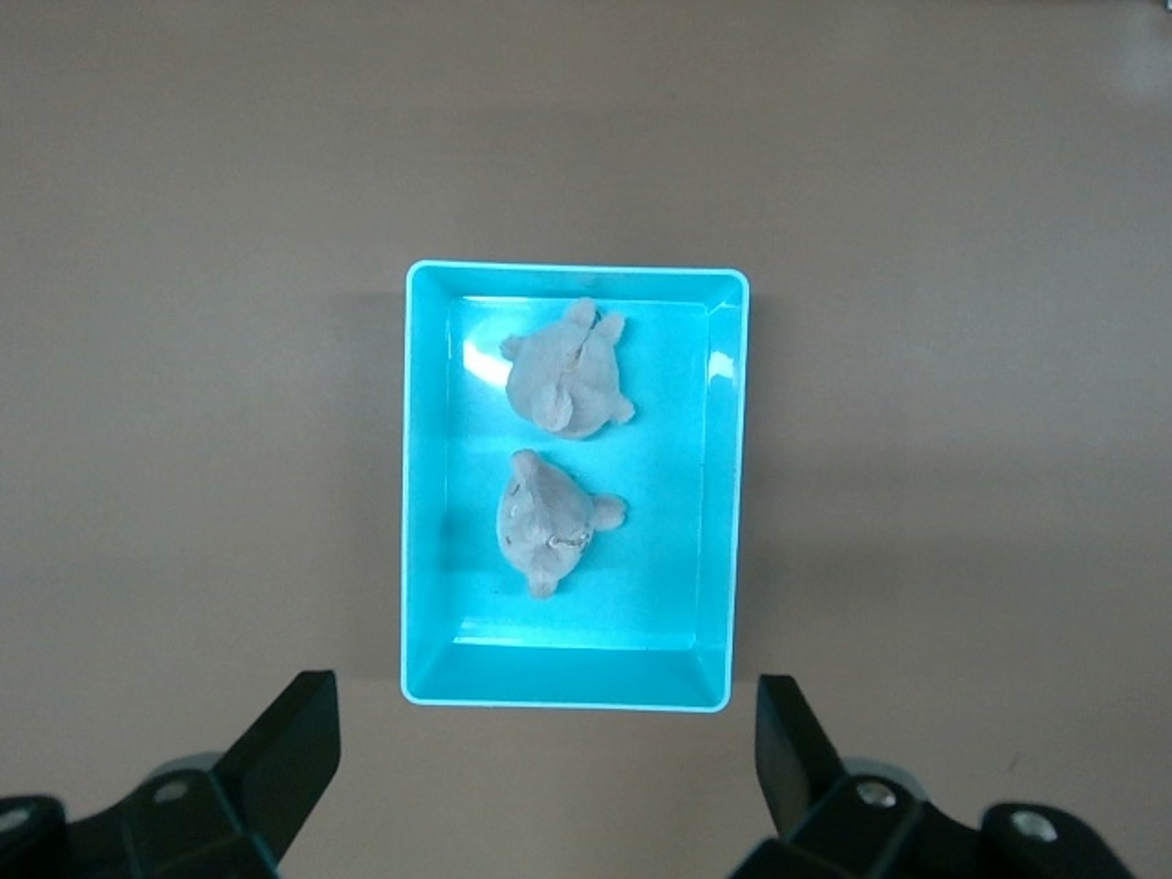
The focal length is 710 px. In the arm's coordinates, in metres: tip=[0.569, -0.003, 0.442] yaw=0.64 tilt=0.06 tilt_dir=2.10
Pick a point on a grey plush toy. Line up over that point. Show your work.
Grey plush toy: at (546, 520)
Spot straight below the gripper: (576, 514)
Gap right in the picture ≈ -0.022 m
Gap up in the picture ≈ -0.002 m
Picture right, in the arm's axes = (cos(yaw), sin(yaw)) = (cos(0.64), sin(0.64)) = (0.802, 0.597)
Picture up, in the arm's axes = (-sin(yaw), cos(yaw)) = (-0.597, 0.802)
Move = gap right × picture right + gap up × picture up = -0.022 × (0.802, 0.597) + (-0.002) × (-0.597, 0.802) = (-0.016, -0.015) m
Goal = tip + move = (0.569, -0.003) + (-0.016, -0.015) = (0.553, -0.018) m
Distance to move = √((-0.016)² + (-0.015)²) = 0.022 m
Lined up before moving (within 0.02 m)? 0.022 ≥ 0.02, so no
